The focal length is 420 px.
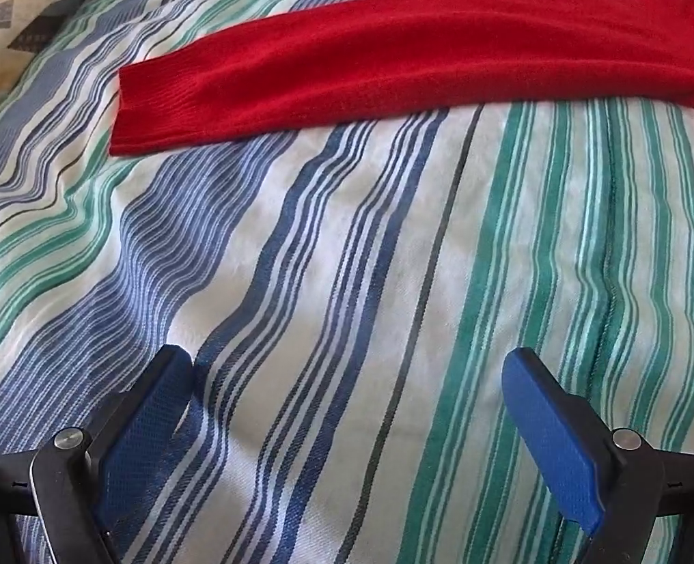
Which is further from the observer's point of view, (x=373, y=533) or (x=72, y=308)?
(x=72, y=308)

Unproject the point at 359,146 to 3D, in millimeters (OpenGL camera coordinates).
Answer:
(5, 53, -159)

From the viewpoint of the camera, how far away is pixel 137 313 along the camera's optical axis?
5.39 inches

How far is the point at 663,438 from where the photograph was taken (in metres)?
0.10

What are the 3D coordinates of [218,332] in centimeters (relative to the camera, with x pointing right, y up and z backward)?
(-4.1, -1.7, -13.1)

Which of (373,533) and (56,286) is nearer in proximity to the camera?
(373,533)

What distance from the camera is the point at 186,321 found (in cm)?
13.4

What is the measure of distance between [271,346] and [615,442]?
0.10 metres

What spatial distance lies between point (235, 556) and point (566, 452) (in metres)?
0.09

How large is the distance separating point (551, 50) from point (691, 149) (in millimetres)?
85

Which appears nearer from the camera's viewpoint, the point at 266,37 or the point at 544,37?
the point at 544,37

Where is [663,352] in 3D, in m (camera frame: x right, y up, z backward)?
(0.106, -0.027, -0.111)

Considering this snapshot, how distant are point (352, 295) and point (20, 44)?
35.3 cm

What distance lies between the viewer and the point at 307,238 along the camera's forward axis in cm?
14.5

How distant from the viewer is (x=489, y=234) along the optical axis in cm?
13.7

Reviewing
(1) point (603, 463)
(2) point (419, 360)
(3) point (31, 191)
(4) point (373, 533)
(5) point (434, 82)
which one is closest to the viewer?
(1) point (603, 463)

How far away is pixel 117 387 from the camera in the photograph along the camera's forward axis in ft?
0.39

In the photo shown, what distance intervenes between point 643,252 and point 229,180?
163mm

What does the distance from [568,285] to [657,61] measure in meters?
0.16

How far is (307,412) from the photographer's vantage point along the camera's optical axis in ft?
0.39

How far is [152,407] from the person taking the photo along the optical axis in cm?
8.9

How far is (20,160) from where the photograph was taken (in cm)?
19.1

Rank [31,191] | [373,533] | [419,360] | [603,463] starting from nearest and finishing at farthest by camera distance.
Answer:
[603,463] < [373,533] < [419,360] < [31,191]
